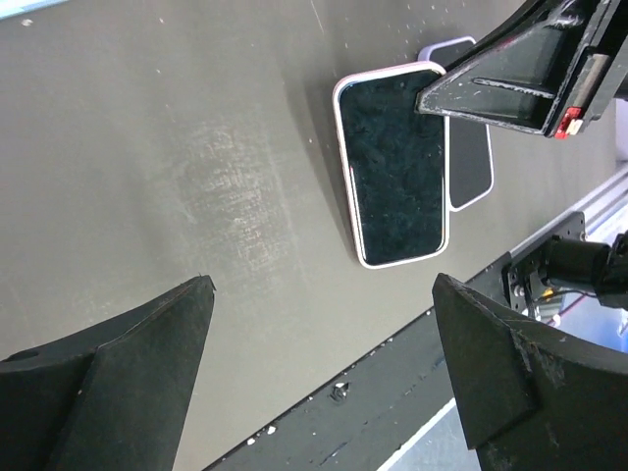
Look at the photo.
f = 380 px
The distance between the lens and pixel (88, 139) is 20.2 cm.
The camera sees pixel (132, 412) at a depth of 8.9 cm.
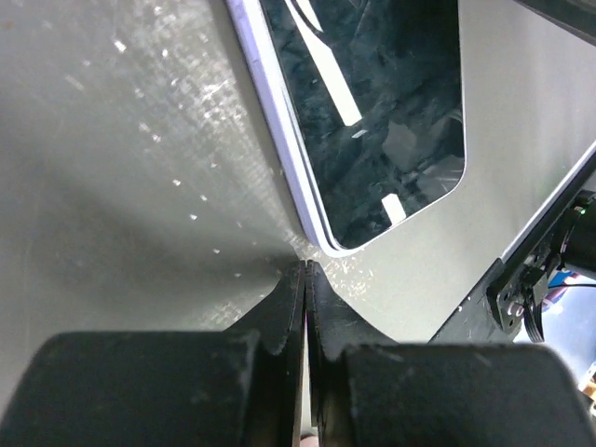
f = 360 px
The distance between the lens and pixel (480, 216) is 22.7 cm.
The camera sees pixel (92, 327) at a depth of 11.1 cm.
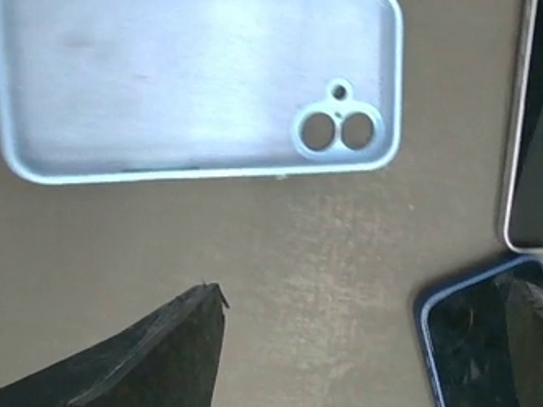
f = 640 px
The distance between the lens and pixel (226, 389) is 28.4 cm.
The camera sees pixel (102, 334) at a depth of 26.7 cm.
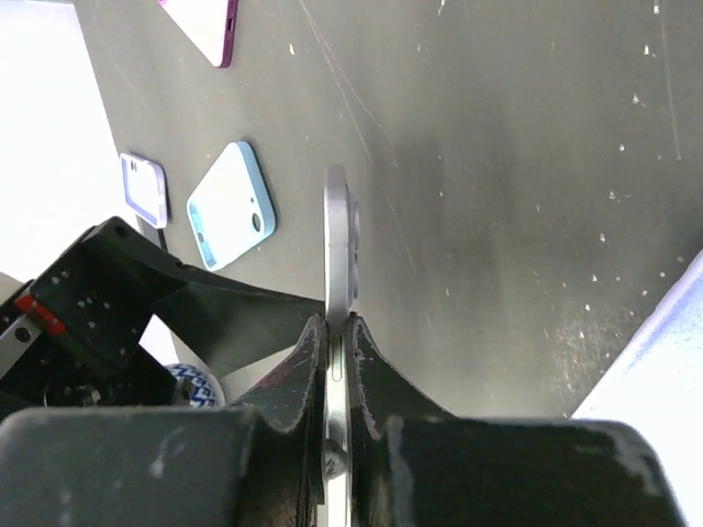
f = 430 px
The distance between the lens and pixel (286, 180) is 29.9 cm.
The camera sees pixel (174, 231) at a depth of 53.5 cm.
